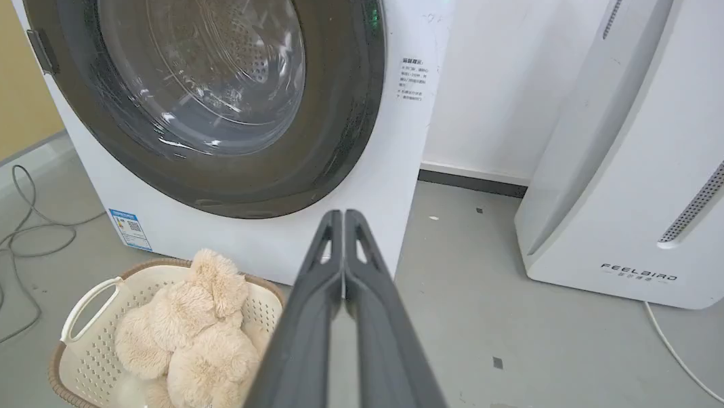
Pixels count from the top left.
> Which is closest to the camera between the surface at (643, 97) and the surface at (453, 375)?
The surface at (643, 97) is closer to the camera.
> Do you think the surface at (229, 87) or the surface at (514, 388) is closer to the camera?
The nearer one is the surface at (229, 87).
> the depth at the surface at (89, 119)?
Roughly 18.4 inches.
> Where along the depth axis is the surface at (30, 164), counting from the camera?
Looks like 37.5 inches.
